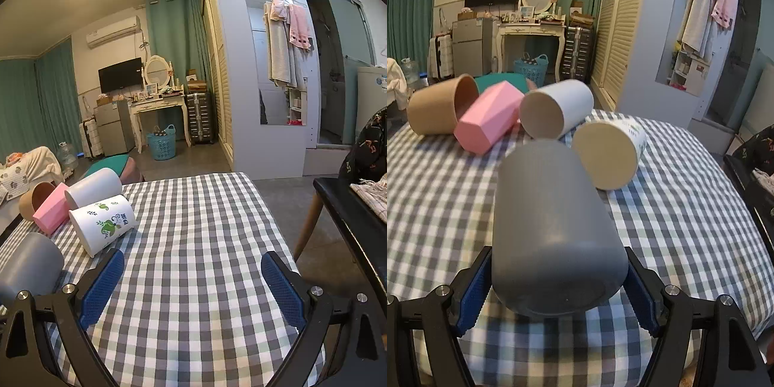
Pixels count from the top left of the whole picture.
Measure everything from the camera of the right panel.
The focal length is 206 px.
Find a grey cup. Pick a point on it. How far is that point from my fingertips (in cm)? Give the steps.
Where the fingertips would meet: at (556, 249), depth ~ 13.1 cm
Grey cup: at (554, 231), depth ~ 8.2 cm
Ahead = object depth - fingertip depth = 8.2 - 13.1 = -4.9 cm
Right of the fingertips ~ -0.1 cm
Down from the fingertips ~ -2.1 cm
Straight-line distance = sqrt(ahead**2 + right**2 + down**2) = sqrt((-4.9)**2 + (-0.1)**2 + (-2.1)**2) = 5.3 cm
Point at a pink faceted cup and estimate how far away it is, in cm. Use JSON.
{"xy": [488, 121], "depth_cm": 21.1}
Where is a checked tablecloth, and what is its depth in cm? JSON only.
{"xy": [408, 208], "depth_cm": 16.7}
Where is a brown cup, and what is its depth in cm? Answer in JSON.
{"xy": [440, 108], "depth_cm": 20.9}
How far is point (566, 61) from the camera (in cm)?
192.9
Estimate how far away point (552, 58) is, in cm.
209.3
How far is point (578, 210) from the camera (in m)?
0.093
